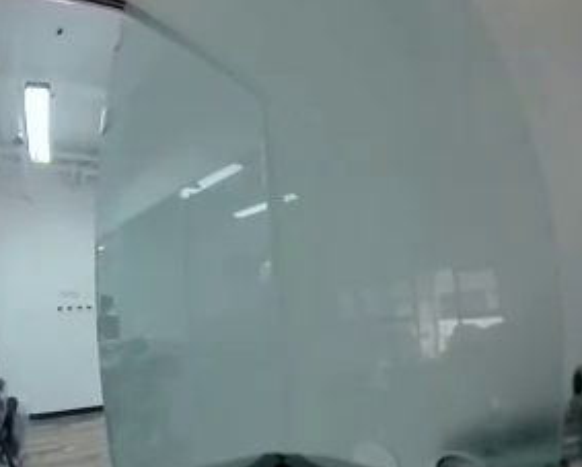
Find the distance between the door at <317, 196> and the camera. approximately 31.4 centimetres
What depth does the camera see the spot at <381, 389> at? approximately 24.4 centimetres
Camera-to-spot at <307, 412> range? approximately 28.3 centimetres
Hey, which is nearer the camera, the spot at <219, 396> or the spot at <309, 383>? the spot at <309, 383>
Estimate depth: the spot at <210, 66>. approximately 46.6 centimetres
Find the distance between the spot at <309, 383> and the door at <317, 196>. approximately 18.9 centimetres
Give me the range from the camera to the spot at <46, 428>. approximately 222.3 centimetres
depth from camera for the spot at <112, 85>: approximately 80.3 centimetres
